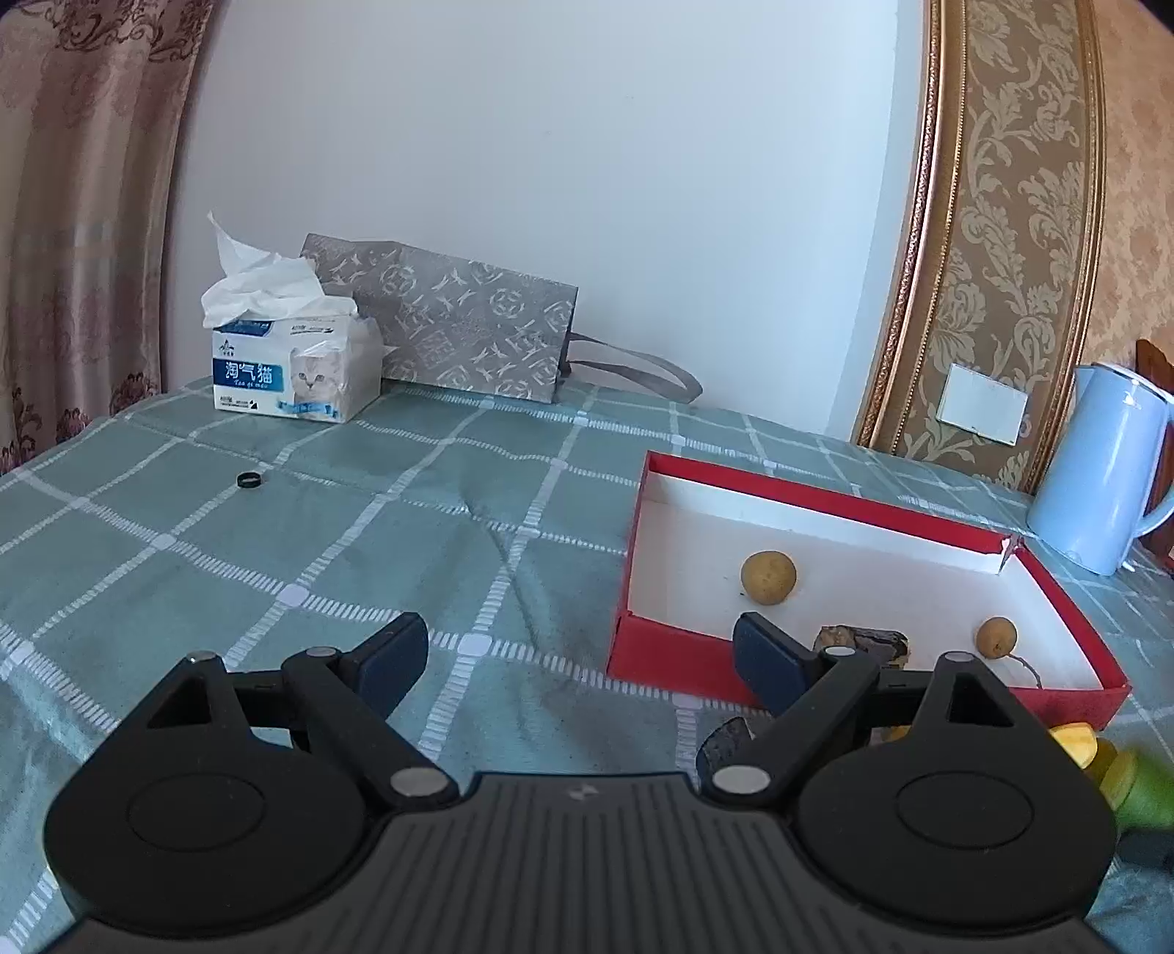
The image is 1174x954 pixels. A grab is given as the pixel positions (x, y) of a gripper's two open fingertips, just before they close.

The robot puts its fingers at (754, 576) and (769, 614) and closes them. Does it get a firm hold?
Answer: Yes

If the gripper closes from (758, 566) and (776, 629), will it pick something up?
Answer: Yes

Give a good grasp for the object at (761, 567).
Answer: [[709, 568], [815, 616]]

